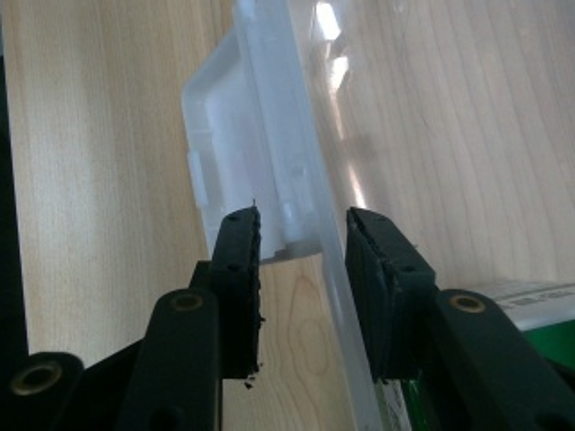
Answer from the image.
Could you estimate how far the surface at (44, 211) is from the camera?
About 18.3 centimeters.
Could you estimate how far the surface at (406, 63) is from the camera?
About 19.7 centimeters.
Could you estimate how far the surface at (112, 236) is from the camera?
About 18.2 centimeters.
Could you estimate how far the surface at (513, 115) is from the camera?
About 19.4 centimeters.
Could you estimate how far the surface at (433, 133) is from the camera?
About 19.2 centimeters.
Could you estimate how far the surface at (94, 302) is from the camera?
About 17.8 centimeters.
